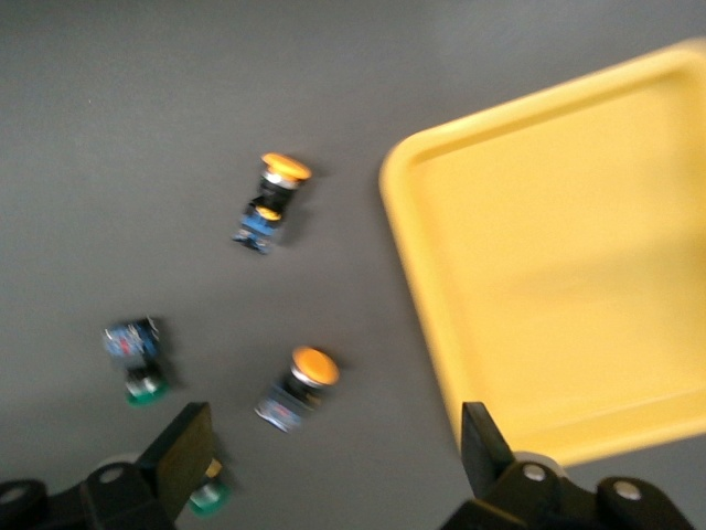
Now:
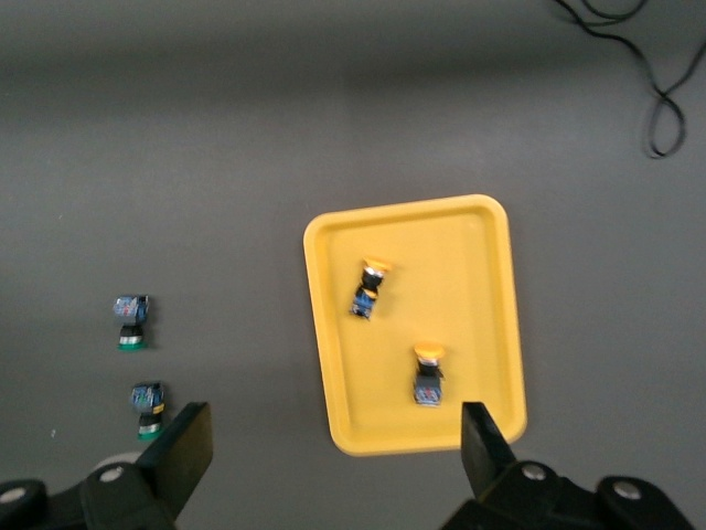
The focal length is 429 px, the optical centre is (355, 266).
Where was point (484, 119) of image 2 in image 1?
out of view
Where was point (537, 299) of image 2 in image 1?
out of view
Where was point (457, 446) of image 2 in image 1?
[640, 433]
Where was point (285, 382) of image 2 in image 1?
[382, 396]
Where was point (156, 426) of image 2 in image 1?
[214, 491]
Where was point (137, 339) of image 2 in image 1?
[152, 381]
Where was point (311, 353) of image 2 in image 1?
[415, 351]
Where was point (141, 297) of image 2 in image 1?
[142, 322]
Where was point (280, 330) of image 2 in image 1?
[363, 327]
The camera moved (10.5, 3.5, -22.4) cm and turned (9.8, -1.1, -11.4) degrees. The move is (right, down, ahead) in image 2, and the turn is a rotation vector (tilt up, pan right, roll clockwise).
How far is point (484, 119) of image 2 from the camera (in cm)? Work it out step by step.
Match in image 1: out of view, so can't triangulate
Depth ≈ 55.9 cm
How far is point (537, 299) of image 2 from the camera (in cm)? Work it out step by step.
Match in image 1: out of view, so can't triangulate
Depth ≈ 57.6 cm
